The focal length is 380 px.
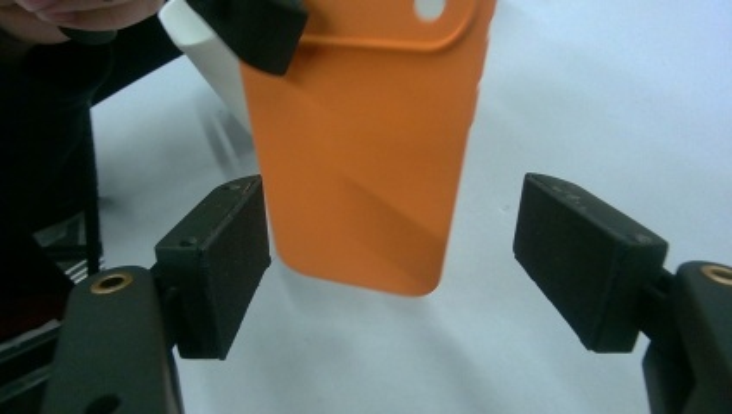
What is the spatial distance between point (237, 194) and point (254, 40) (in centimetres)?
4.2

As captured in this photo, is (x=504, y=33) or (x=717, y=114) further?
(x=504, y=33)

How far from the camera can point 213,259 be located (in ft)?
0.230

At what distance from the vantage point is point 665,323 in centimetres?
6.6

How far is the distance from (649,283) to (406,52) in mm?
77

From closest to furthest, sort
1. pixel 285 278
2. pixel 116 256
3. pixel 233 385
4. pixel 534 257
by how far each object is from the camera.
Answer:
1. pixel 534 257
2. pixel 233 385
3. pixel 285 278
4. pixel 116 256

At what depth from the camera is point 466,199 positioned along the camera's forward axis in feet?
0.758

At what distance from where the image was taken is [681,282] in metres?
0.065

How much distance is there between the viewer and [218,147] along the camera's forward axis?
0.330 metres

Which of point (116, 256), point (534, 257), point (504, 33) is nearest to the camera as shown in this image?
point (534, 257)

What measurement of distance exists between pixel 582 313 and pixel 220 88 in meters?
0.261

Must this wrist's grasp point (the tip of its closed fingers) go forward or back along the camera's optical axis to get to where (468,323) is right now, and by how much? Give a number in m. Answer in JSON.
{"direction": "forward", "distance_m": 0.076}

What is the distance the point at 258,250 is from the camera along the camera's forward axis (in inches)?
3.66

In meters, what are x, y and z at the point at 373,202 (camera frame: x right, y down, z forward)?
(0.003, -0.001, 0.134)

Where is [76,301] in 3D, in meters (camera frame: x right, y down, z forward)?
(-0.049, 0.016, 0.063)

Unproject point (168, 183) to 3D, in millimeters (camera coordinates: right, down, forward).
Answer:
(-168, -20, 319)

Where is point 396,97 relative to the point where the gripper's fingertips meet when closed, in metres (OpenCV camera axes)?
(0.000, -0.038, -0.004)

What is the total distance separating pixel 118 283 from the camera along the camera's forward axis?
2.69 inches

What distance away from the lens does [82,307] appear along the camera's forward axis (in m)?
0.061

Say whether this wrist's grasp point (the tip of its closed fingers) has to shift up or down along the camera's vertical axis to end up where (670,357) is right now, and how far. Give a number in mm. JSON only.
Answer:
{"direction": "down", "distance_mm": 19}

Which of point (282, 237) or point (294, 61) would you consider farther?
point (282, 237)

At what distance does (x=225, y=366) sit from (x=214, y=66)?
18.8 centimetres

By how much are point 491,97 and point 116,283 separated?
0.267 m

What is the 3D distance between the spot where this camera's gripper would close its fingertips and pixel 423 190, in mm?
21

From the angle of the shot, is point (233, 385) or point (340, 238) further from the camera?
point (233, 385)

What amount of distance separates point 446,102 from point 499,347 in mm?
127

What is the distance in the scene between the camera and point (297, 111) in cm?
12.1
